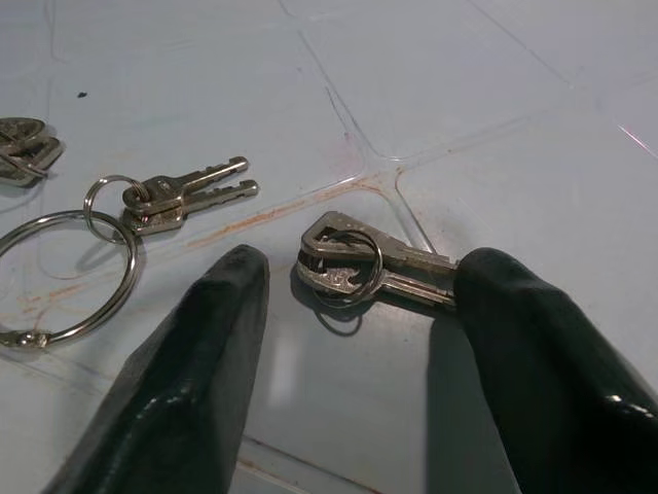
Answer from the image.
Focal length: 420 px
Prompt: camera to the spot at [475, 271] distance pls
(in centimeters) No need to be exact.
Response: About 10cm

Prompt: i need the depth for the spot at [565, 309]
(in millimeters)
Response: About 69mm

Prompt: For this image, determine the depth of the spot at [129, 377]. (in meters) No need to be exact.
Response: About 0.06m

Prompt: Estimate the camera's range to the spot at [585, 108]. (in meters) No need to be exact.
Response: About 0.18m

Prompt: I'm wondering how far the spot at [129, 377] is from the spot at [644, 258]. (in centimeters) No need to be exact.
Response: About 14cm

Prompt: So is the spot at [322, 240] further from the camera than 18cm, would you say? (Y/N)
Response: N

